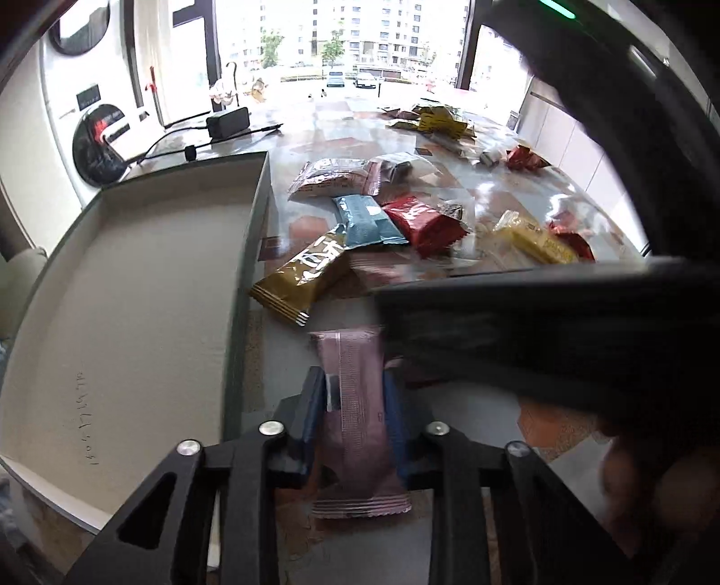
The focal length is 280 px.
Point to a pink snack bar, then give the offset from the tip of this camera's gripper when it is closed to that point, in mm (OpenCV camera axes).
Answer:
(358,419), offset (2, 11, -23)

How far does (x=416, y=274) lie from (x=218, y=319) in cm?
11.8

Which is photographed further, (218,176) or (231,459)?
(218,176)

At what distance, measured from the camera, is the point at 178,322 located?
0.146m

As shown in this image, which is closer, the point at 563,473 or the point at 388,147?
the point at 563,473

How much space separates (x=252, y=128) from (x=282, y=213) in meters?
0.283

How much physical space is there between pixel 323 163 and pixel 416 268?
0.155 m

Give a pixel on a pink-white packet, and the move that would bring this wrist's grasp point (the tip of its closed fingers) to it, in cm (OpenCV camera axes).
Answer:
(333,178), offset (-1.7, -14.8, 9.2)

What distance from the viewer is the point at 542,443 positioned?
112 mm

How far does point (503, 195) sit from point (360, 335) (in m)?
0.256

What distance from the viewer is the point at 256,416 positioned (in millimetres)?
121

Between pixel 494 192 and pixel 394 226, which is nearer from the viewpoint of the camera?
pixel 394 226

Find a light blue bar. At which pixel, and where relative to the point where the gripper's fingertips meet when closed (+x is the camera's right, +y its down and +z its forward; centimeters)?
(367,221), offset (0.9, -9.0, 4.0)

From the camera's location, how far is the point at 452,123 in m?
0.320

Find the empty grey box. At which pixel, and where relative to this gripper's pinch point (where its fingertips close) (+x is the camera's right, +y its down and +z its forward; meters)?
(135, 293), offset (-0.159, -0.046, 0.026)

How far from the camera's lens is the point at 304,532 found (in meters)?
0.089

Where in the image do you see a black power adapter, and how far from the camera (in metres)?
[227,122], 0.330 metres

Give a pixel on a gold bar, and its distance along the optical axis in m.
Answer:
(302, 275), 0.155 m

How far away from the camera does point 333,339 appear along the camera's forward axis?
127mm

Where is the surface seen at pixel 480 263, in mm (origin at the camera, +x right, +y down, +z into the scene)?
(95, -33, 190)

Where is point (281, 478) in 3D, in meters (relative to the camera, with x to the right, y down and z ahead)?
(-0.020, 0.048, 0.065)

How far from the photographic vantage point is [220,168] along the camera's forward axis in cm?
21.7

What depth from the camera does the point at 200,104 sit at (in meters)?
1.265
